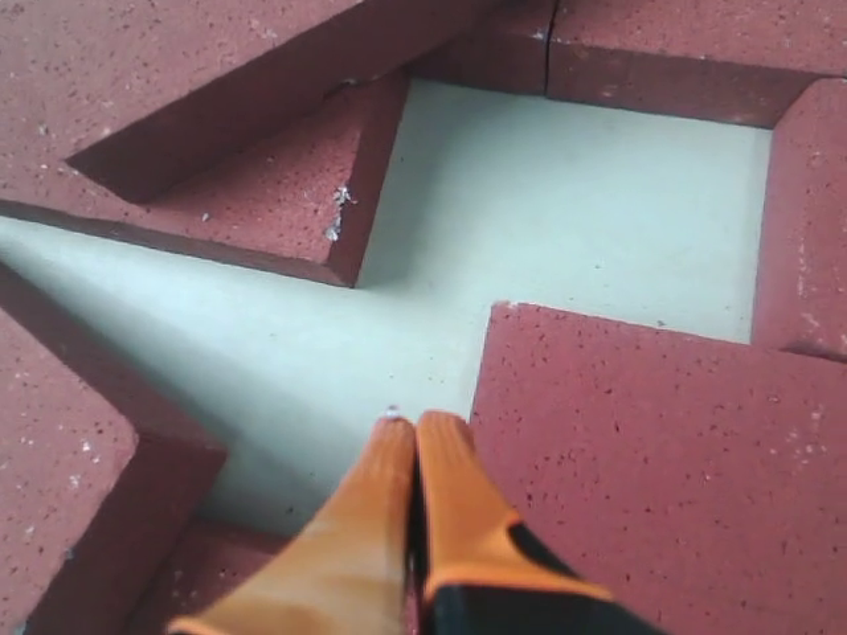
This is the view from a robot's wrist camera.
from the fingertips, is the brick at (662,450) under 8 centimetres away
No

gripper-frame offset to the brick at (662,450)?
Right: 9.3 centimetres, down: 7.1 centimetres, forward: 10.8 centimetres

